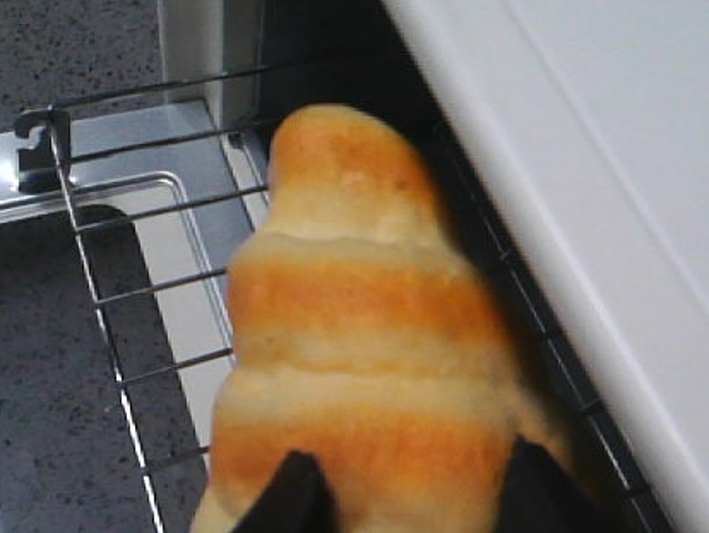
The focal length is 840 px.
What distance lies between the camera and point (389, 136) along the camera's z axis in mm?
129

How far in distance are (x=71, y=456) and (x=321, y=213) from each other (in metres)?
0.183

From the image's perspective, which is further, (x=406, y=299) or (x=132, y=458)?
(x=132, y=458)

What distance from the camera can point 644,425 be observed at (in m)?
0.083

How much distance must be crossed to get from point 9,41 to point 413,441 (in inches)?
12.26

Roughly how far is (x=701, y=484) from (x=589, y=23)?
0.197ft

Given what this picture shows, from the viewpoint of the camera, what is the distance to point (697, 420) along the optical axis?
8.1 cm

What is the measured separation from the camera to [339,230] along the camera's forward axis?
120 millimetres

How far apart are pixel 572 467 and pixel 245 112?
20.2 centimetres

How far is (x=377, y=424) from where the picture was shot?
104 millimetres

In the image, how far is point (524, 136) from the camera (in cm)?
9.7

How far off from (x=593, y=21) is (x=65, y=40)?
0.981 feet

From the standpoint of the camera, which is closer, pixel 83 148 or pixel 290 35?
pixel 290 35

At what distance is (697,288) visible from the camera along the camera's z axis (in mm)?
88

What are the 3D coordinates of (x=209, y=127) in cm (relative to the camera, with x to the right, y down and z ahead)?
(-4.9, -4.7, 29.2)

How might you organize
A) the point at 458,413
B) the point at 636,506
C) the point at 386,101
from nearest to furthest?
the point at 458,413 → the point at 636,506 → the point at 386,101

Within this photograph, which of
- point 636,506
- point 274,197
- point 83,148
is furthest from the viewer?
point 83,148

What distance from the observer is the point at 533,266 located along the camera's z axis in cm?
9.4

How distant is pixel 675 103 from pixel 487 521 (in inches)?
2.23

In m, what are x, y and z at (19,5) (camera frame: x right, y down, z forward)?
(-0.138, -0.108, 0.366)

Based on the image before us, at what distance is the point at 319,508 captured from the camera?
10.0 cm

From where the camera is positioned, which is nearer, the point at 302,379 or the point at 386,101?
the point at 302,379

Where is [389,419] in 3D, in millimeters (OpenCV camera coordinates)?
(4, 19, 104)
